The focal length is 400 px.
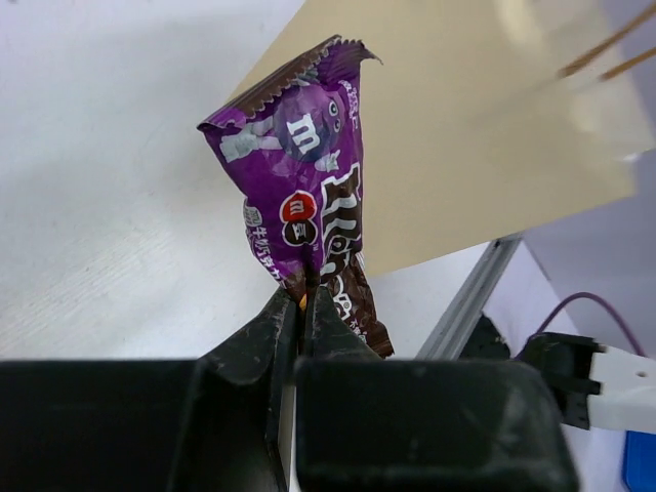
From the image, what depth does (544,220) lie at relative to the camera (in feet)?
0.764

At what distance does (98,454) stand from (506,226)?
0.259 meters

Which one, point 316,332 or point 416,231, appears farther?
point 416,231

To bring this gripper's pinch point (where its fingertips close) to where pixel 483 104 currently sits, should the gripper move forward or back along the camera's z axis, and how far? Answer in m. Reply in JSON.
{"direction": "forward", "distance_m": 0.068}

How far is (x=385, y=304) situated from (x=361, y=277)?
0.307 metres

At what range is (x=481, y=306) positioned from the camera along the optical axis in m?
0.554

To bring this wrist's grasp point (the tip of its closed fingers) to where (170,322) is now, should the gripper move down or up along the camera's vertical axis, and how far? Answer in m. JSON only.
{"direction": "down", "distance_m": 0.041}

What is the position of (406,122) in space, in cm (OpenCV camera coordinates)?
(5.5, -8.1, 25.7)

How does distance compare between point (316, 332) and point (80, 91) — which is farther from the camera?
point (80, 91)

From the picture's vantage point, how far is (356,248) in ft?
0.466

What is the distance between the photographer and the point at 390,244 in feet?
1.049

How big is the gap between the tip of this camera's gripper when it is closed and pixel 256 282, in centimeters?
22.7

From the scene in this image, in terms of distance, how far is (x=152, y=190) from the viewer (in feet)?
1.101

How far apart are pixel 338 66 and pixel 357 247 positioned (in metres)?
0.060

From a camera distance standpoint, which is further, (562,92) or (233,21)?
(233,21)

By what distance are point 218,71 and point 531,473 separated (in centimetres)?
44.2

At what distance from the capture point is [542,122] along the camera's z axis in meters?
0.202

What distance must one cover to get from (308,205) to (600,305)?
71.7 centimetres

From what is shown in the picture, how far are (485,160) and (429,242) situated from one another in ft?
0.253

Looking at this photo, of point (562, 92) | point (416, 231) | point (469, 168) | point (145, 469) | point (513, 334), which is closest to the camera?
point (145, 469)

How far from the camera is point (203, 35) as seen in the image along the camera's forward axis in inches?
16.02

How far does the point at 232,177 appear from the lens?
10.2cm

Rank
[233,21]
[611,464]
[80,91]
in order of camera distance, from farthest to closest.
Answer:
[611,464] → [233,21] → [80,91]

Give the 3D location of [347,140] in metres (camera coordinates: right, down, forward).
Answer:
(0.008, -0.031, 0.114)

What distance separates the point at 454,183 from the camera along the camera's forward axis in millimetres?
257

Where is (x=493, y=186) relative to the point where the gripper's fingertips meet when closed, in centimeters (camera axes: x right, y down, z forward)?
(11.0, -5.5, 9.2)

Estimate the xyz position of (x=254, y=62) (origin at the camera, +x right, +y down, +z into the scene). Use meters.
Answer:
(-0.072, -0.205, 0.437)
